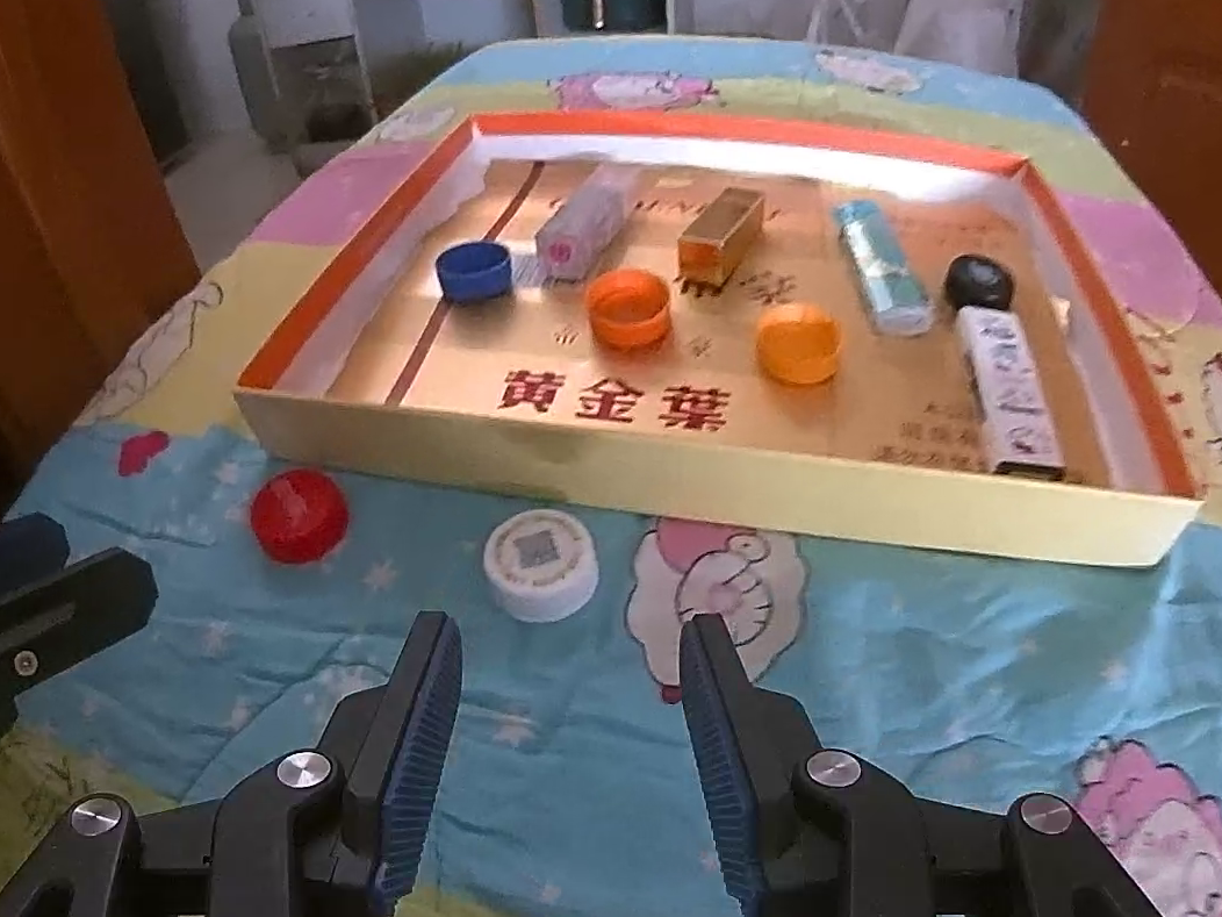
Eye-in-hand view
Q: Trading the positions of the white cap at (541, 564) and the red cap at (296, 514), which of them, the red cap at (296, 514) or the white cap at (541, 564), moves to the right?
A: the red cap
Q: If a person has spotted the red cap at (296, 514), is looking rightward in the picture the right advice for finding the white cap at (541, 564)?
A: yes
